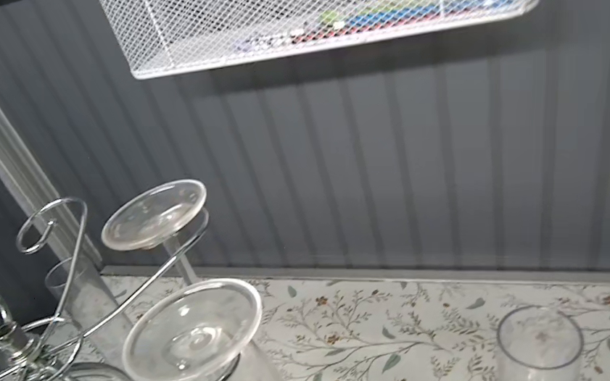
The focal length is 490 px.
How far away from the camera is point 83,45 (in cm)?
71.0

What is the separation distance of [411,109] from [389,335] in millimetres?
267

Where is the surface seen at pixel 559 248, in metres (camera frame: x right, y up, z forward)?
(0.335, -0.074, 0.625)

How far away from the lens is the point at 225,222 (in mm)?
812

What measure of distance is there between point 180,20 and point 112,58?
0.856 ft

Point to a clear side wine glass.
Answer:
(194, 332)

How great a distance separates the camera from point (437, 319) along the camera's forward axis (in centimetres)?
61.2

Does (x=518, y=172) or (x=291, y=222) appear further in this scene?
(x=291, y=222)

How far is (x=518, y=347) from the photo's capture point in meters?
0.274

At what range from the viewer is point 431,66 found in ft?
1.839

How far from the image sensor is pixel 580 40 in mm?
495

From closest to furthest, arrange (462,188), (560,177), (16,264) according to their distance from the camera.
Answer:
1. (560,177)
2. (462,188)
3. (16,264)

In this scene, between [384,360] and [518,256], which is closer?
[384,360]

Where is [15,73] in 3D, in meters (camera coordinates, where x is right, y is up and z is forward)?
(-0.433, 0.157, 0.783)

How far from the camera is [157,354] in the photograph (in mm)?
227

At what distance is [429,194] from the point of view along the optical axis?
65.0 cm

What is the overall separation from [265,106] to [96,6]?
0.792ft

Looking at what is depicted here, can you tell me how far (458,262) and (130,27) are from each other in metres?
0.496
